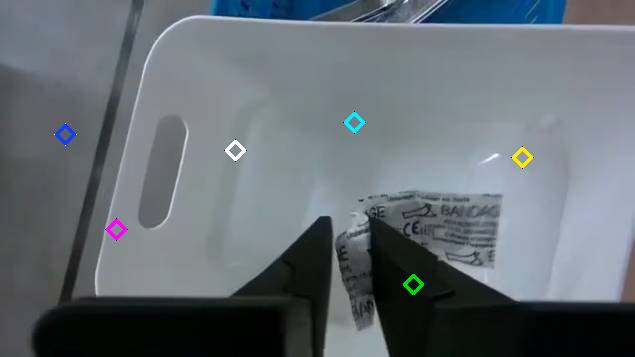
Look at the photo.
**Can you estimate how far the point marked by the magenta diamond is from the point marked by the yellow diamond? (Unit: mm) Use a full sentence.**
Taking depth into account, the point marked by the yellow diamond and the point marked by the magenta diamond are 193 mm apart.

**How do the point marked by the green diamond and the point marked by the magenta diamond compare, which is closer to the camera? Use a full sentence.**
Between the point marked by the green diamond and the point marked by the magenta diamond, the one that comes first in depth is the point marked by the green diamond.

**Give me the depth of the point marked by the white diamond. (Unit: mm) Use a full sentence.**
The range from the camera to the point marked by the white diamond is 202 mm.

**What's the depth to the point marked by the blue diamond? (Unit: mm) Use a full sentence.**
The distance between the camera and the point marked by the blue diamond comes out to 1553 mm.

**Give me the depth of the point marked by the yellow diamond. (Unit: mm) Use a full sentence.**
The scene depth at the point marked by the yellow diamond is 155 mm.

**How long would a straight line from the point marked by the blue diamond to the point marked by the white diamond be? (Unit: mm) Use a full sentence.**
As the crow flies, the point marked by the blue diamond to the point marked by the white diamond is 1810 mm.

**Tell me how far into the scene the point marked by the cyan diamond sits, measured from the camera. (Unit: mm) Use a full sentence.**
The range from the camera to the point marked by the cyan diamond is 186 mm.

